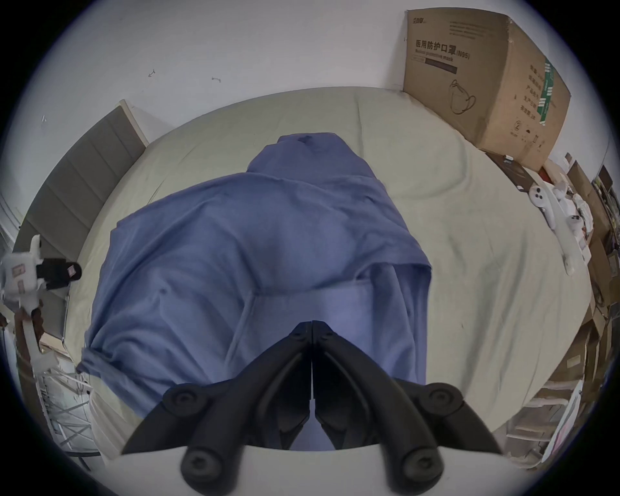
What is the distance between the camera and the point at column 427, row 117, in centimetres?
42.1 cm.
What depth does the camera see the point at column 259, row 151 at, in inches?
13.8 in.
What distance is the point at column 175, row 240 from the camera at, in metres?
0.230 m.
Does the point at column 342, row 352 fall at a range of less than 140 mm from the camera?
Yes.
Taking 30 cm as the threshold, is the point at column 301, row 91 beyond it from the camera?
Yes.
